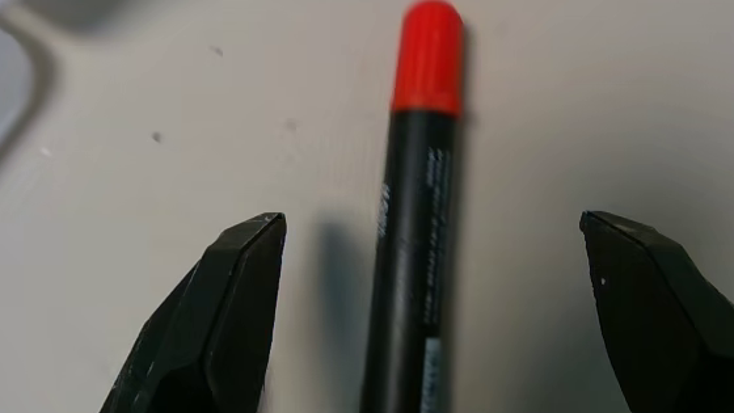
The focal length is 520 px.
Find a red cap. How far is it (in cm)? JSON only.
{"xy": [429, 76], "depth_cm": 12.6}
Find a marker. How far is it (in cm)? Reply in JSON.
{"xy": [405, 345], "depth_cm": 11.6}
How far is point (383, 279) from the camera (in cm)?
12.0
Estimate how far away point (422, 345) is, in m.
0.117
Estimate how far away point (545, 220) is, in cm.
13.1
